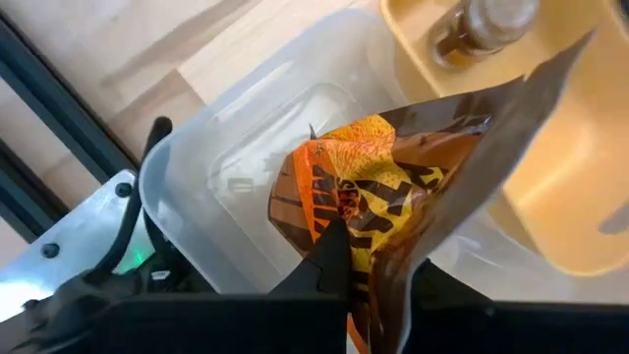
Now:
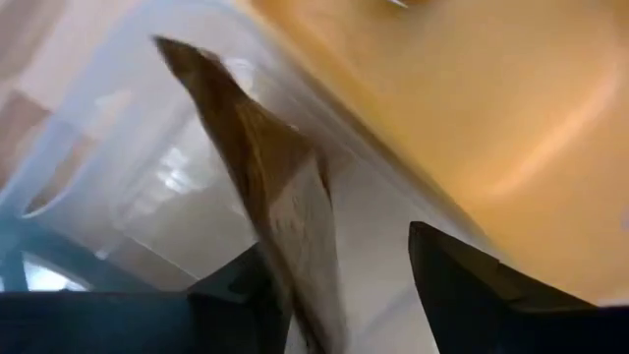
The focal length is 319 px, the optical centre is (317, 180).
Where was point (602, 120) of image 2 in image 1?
[582, 170]
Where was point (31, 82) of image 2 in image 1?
[187, 65]
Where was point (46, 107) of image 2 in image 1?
[190, 83]
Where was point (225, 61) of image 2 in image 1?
[324, 78]
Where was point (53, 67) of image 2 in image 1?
[206, 58]
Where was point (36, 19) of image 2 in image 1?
[208, 27]
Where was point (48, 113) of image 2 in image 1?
[189, 88]
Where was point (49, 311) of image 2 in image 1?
on the gripper
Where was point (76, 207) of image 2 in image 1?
[180, 162]
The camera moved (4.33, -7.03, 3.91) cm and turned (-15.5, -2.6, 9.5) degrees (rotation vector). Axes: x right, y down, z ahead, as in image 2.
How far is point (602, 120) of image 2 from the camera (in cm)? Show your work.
Same point in image 1: (582, 170)
Lens distortion: small
With the camera's turn undone = (582, 170) rotated by (15.5, 2.6, -9.5) degrees = (614, 27)
Shift in y = 27 - 120 = -93 px
Pixels from centre = 27 - 180 = -153 px
Depth = (focal length · move down - pixels from centre · move ahead) / shift = (319 · (-7.03) - (-153) · 3.91) / (-93) = (-2242.57 - (-598.23)) / (-93) = -1644.34 / (-93) = 17.7 cm
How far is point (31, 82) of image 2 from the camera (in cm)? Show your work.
Same point in image 1: (187, 65)
Lens distortion: small
With the camera's turn undone = (187, 65) rotated by (15.5, 2.6, -9.5) degrees = (160, -15)
Shift in x = 160 - 31 = 129 px
Pixels from centre = 160 - 317 = -157 px
Depth = (focal length · move right - pixels from centre · move ahead) / shift = (319 · 4.33 - (-157) · 3.91) / 129 = (1381.27 - (-613.87)) / 129 = 1995.14 / 129 = 15.5 cm
